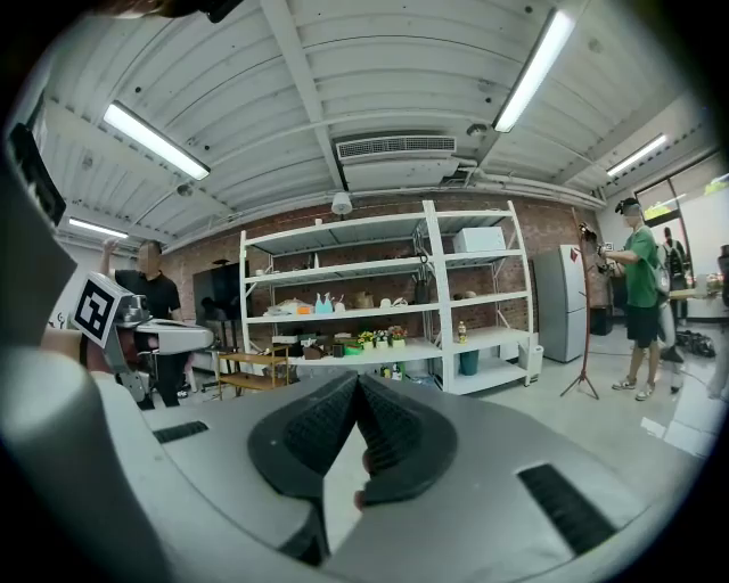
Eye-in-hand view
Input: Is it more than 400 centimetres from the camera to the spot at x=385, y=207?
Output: No
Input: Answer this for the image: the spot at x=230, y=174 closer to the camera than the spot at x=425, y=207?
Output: No
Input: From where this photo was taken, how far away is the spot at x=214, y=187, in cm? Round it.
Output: ~183 centimetres
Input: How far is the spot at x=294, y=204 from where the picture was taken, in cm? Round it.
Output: ~219 centimetres
